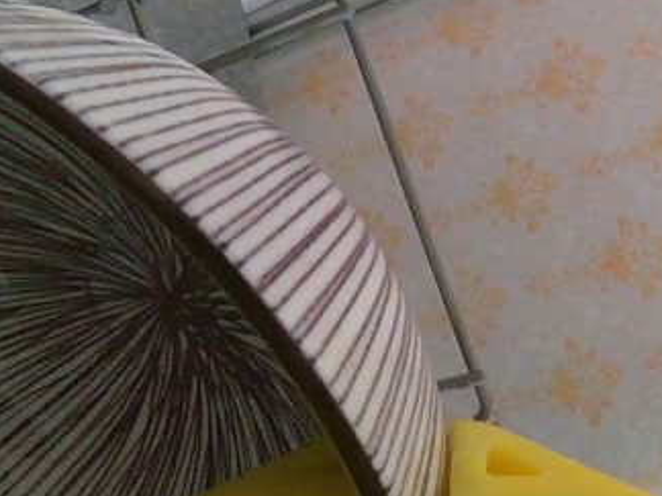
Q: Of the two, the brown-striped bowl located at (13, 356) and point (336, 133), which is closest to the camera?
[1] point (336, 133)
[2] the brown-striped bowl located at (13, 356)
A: [2]
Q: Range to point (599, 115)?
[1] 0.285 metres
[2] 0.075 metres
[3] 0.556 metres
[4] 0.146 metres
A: [3]
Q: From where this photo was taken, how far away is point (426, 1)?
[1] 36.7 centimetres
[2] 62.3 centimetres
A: [2]
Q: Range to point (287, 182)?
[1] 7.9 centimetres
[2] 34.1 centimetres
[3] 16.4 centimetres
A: [1]
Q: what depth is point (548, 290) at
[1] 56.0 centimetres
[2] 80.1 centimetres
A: [1]
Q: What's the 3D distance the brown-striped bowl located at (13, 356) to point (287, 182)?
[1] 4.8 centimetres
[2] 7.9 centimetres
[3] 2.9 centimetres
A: [2]
